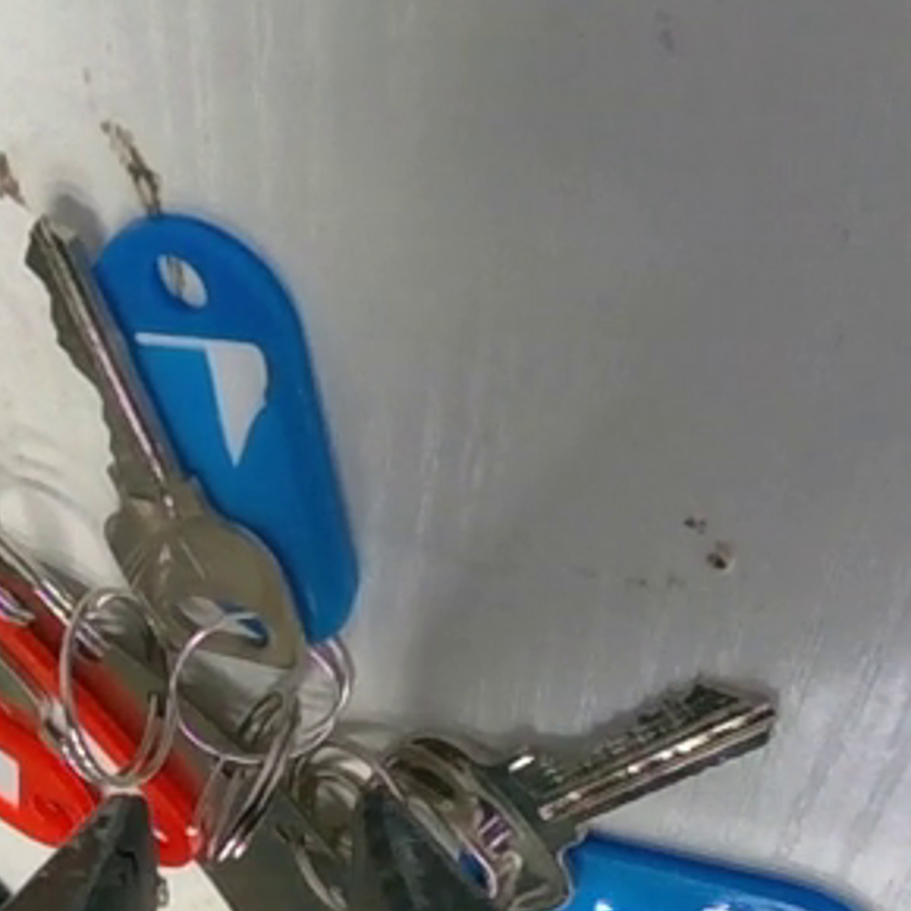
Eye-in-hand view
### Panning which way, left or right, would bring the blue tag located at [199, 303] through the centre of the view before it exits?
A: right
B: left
B

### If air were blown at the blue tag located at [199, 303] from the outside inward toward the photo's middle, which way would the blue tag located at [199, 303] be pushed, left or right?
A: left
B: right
B

